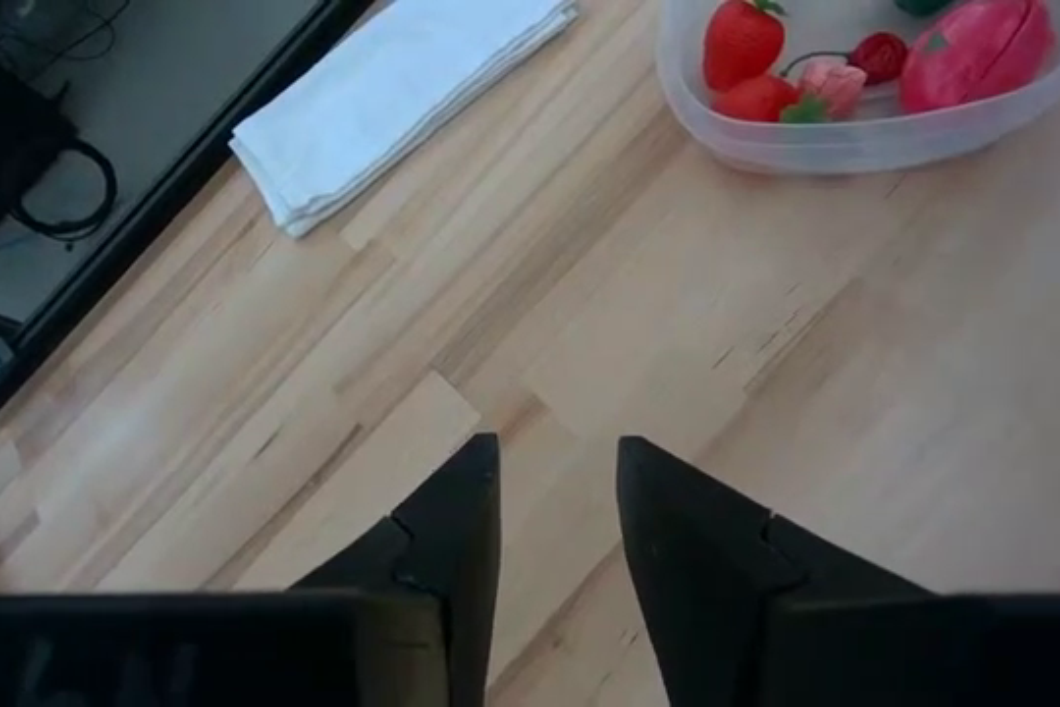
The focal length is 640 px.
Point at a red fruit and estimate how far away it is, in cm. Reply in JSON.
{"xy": [739, 50], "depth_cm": 31.0}
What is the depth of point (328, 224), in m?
0.407
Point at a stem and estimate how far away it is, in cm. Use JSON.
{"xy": [813, 55], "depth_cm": 32.8}
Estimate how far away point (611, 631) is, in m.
0.275
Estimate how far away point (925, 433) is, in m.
0.260
